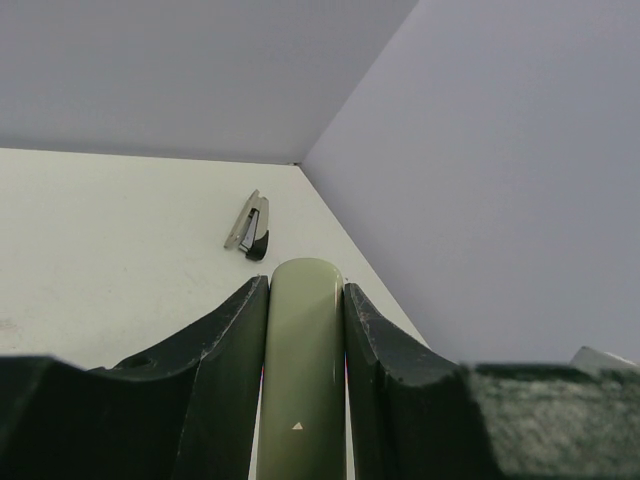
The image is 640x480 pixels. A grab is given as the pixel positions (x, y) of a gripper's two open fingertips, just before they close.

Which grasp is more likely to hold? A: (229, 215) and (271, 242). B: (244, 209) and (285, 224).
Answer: A

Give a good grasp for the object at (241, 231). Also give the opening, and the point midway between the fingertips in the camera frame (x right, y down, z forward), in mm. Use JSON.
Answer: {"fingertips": [[231, 211], [270, 245]], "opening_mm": 88, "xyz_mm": [-115, -27, 678]}

